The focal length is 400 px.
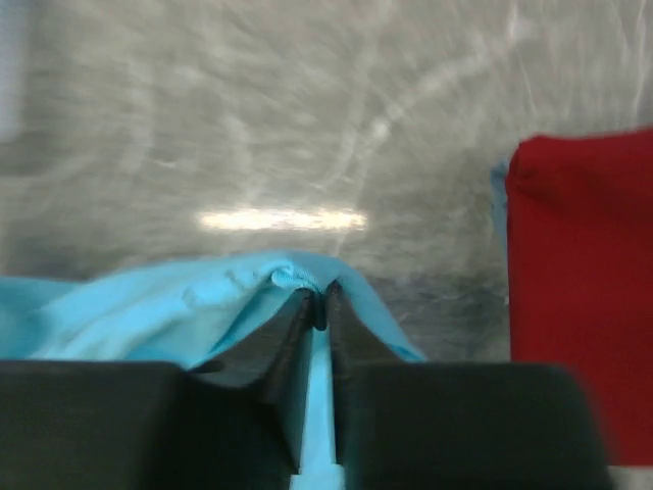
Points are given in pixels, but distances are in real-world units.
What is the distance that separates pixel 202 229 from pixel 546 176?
32.2cm

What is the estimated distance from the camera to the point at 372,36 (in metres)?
0.37

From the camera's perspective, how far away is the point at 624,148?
9.16 inches

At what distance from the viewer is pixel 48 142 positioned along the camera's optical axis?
1.582ft

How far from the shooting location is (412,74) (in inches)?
14.19

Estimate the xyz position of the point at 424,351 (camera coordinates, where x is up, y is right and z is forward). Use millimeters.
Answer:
(-96, 80, 355)

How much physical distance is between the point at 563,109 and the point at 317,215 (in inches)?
8.97

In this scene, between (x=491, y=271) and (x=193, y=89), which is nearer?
(x=491, y=271)

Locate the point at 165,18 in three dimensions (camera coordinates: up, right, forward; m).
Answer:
(0.246, -0.186, 0.436)

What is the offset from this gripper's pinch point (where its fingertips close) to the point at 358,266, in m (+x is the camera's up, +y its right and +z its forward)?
(-0.004, 0.027, 0.224)

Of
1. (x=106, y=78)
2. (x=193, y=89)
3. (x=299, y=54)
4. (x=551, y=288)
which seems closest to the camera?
(x=551, y=288)

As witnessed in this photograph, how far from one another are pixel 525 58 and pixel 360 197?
182 millimetres

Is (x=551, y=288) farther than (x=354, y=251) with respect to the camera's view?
No

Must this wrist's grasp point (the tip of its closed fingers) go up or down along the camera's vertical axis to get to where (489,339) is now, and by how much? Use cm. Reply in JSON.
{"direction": "down", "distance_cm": 6.3}

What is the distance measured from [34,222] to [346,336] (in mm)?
545

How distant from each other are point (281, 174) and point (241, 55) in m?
0.13

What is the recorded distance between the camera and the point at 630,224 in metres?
0.24

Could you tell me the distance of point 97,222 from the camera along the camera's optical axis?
1.508ft

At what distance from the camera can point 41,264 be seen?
0.48 metres

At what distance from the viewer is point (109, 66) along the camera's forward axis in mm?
457

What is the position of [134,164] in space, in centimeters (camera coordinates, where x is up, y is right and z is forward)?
(8.8, -22.4, 44.6)

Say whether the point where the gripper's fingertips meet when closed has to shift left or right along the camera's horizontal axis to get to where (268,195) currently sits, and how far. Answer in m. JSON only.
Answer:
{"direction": "left", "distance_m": 0.060}

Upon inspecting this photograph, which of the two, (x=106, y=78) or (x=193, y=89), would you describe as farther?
(x=106, y=78)

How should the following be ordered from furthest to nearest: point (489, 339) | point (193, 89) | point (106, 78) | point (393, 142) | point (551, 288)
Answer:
point (106, 78)
point (193, 89)
point (393, 142)
point (489, 339)
point (551, 288)

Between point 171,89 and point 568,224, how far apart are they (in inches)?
15.86

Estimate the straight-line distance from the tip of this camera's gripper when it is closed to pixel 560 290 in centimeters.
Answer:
18.2

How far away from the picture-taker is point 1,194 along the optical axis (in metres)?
0.50
